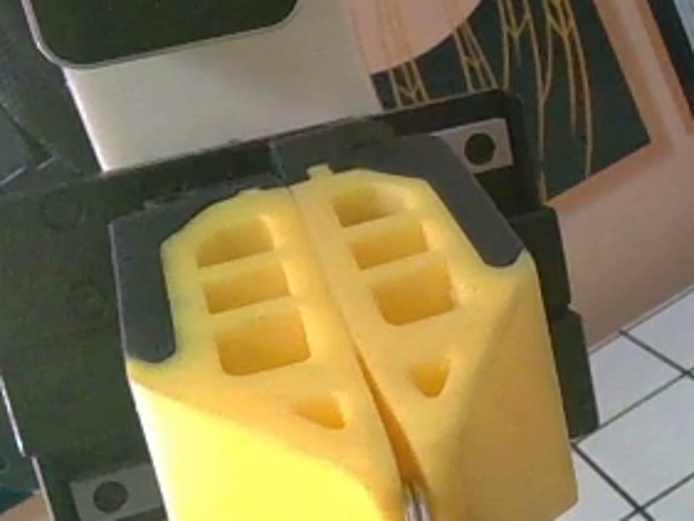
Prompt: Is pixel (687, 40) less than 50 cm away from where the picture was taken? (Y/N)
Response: N

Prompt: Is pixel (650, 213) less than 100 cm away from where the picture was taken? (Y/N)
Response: Y

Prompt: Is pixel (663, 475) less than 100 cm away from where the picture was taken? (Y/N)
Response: Y

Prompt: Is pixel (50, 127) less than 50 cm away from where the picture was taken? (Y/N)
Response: Y

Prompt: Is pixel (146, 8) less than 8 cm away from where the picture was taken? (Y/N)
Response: N

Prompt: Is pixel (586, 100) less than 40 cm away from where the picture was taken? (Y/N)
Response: N

